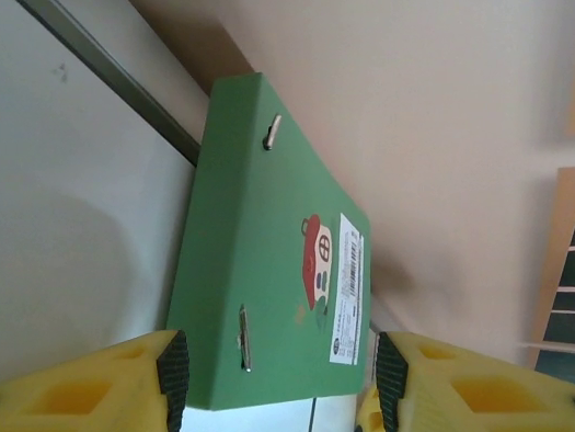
Tell me if the barcode is on the right or left side of the gripper as shown in the photo.
=> Right
i need to know: does the barcode go farther from the camera or closer to the camera when it's moved to the green notebook?
=> Closer
